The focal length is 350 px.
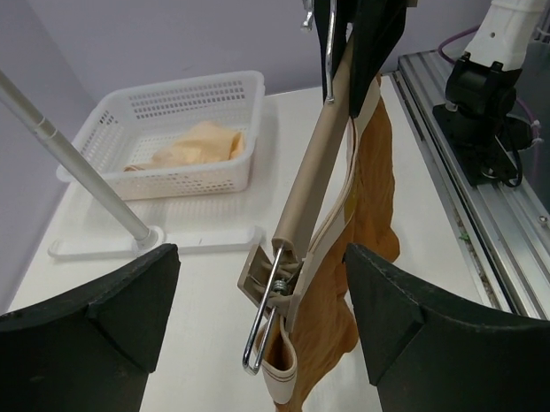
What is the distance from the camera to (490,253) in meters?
0.462

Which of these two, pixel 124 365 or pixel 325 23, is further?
pixel 325 23

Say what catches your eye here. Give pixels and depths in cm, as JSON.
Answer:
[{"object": "white basket", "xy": [170, 126], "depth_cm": 76.3}, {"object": "end clip", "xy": [276, 280], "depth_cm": 15.5}, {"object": "pale beige cloth", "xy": [197, 142], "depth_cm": 62.3}]

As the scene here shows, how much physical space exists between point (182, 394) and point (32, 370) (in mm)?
411

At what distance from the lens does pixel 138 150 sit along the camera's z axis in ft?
2.456

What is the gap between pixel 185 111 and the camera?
74.2 cm

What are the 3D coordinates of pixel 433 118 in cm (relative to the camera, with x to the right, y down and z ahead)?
(29.1, -16.0, 63.5)

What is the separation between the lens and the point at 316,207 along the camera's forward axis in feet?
0.576

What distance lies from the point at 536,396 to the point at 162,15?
2.710 ft

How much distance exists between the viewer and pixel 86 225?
0.633 metres

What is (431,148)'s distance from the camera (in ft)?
1.958

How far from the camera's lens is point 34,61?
68.1 centimetres

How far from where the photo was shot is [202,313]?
47.7 cm

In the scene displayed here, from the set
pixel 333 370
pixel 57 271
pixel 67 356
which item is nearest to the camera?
pixel 67 356

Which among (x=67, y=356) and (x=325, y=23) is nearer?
(x=67, y=356)

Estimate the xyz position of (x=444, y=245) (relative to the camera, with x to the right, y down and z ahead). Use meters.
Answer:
(0.235, 0.055, 0.478)

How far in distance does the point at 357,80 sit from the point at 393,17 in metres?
0.049

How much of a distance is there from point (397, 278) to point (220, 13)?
74.9 centimetres
